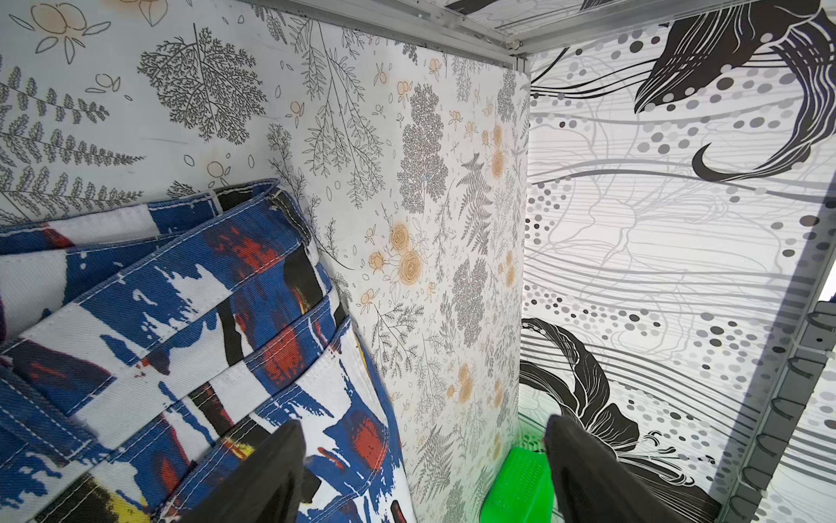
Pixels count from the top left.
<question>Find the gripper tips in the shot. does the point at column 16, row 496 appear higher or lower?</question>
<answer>lower</answer>
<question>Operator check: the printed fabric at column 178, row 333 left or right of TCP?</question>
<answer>left</answer>
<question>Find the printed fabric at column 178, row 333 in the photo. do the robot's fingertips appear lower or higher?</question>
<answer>lower</answer>
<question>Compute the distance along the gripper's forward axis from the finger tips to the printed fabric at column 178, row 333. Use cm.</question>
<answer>7.2</answer>
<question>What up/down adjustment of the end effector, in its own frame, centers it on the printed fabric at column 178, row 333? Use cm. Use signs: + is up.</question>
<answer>-2.3</answer>
